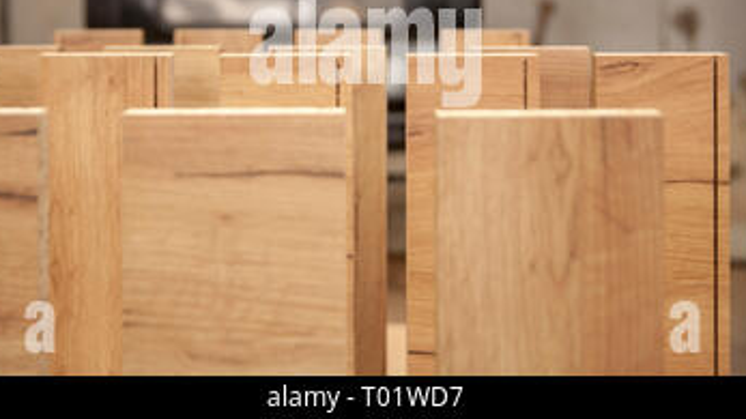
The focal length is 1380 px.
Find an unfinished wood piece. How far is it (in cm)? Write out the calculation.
Pixel: (89, 198)
Endpoints: (82, 372), (95, 54)
Span in the image = √((95 − 82)² + (372 − 54)²) = 318 px
Actual span ≈ 40.0 cm
Distance = focal length × actual span ÷ span in the image = 1380 × 40.0 ÷ 318 = 173.6 cm
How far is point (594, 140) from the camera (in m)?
1.454
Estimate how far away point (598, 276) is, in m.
1.461
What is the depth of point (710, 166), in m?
1.851
